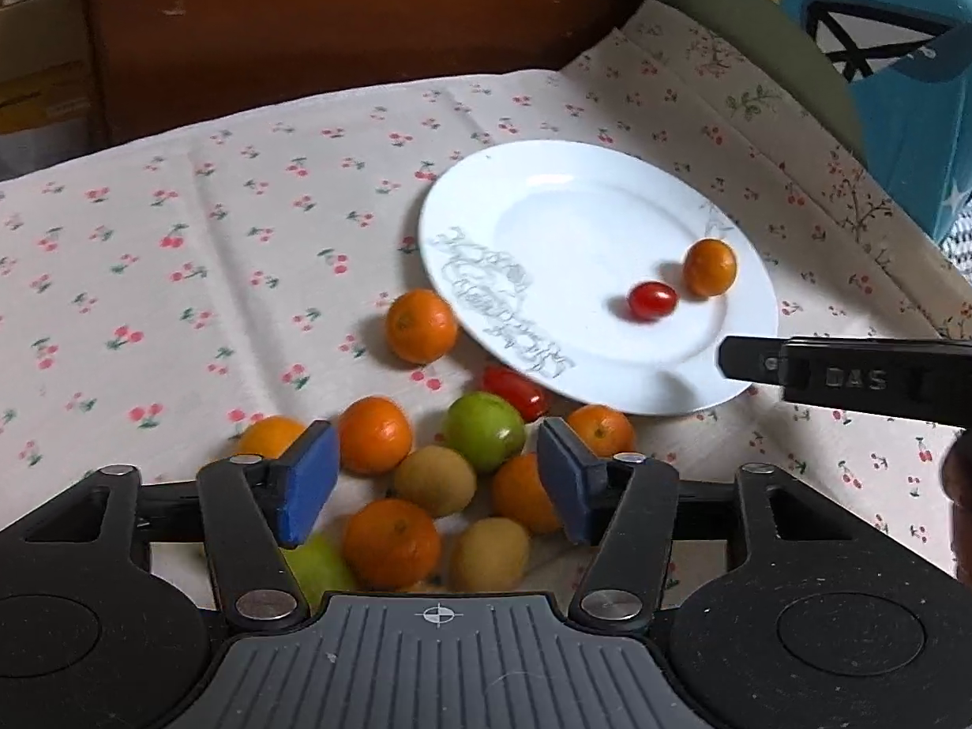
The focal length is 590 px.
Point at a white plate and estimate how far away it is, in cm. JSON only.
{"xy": [558, 203], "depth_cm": 34.2}
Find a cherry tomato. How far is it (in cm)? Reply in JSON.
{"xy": [652, 299], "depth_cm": 28.2}
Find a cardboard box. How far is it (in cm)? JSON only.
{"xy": [20, 60], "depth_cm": 40.2}
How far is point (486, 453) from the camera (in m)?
0.21
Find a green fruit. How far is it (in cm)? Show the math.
Pixel: (483, 430)
Endpoints: (452, 404), (515, 455)
Size in the image = sqrt((515 - 452)^2 + (455 - 404)^2) = 81 px
Real size: about 3.0 cm
Distance = focal length * real size / size in the image = 590 * 3.0 / 81 = 21.9 cm
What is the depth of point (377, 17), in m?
0.40
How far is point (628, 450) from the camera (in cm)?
22.0
